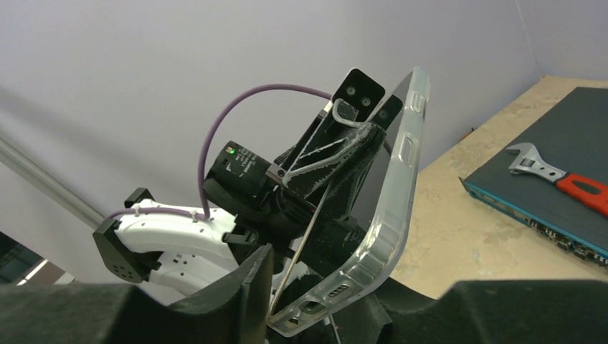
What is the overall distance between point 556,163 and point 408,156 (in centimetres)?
54.2

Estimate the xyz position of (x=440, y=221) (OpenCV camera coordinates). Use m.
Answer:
(0.265, 0.091, 0.629)

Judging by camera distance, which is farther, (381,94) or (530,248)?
(530,248)

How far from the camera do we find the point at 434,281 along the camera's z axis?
1.775 ft

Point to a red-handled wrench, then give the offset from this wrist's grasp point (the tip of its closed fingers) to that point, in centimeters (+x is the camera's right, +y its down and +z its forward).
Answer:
(548, 170), offset (38.4, -3.5, 34.4)

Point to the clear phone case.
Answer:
[393, 186]

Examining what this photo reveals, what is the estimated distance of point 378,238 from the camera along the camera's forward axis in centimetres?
8.4

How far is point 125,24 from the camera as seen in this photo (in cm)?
57.9

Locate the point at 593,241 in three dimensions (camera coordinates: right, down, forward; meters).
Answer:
(0.362, 0.084, 0.393)

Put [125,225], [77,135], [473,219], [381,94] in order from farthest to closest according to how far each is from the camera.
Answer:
[77,135] > [473,219] > [125,225] > [381,94]

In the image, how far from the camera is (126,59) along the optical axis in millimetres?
602

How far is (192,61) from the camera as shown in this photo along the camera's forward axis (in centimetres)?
62.5

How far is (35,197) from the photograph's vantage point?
0.826m

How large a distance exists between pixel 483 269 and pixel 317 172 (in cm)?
44.2

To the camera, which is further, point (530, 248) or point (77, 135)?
point (77, 135)

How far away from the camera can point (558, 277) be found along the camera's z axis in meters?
0.429

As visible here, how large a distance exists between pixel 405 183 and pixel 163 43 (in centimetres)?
65.0

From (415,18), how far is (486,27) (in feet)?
0.583

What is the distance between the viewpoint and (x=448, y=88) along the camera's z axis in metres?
0.744
